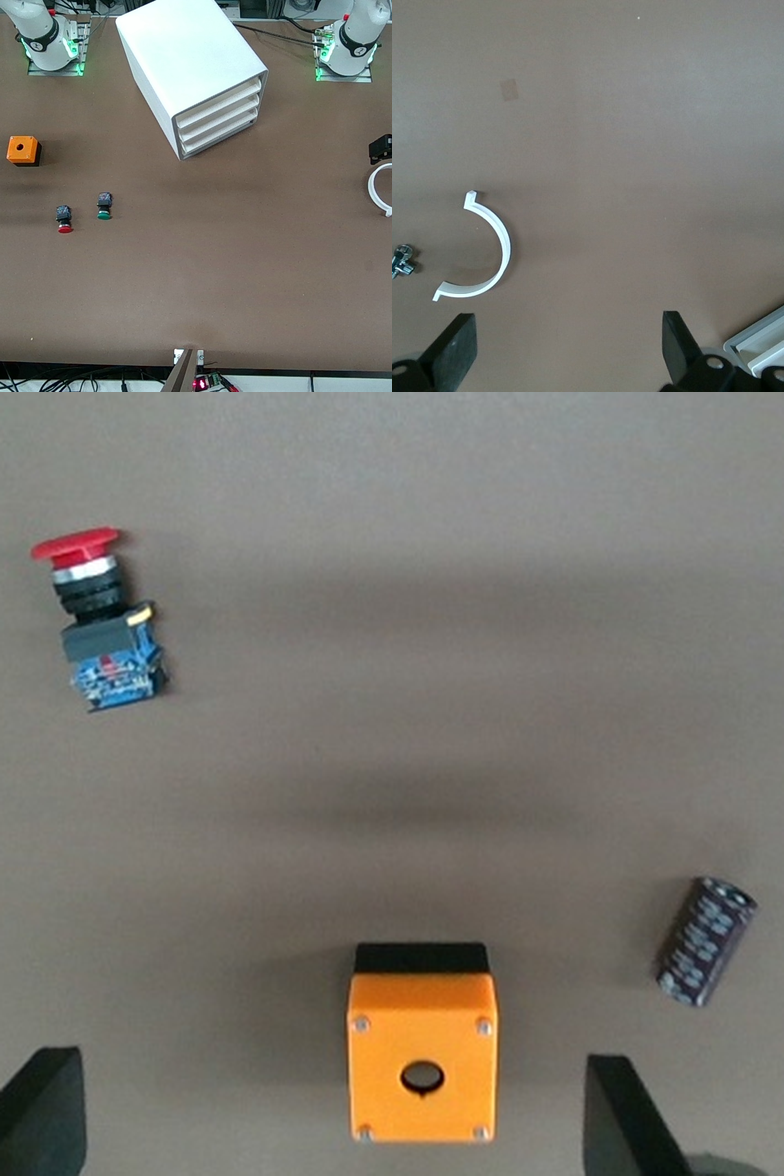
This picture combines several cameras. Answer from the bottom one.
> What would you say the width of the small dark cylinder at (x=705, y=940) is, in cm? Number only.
3.3
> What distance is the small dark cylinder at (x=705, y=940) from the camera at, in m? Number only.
0.436
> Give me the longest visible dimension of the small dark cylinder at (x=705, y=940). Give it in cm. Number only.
6.7
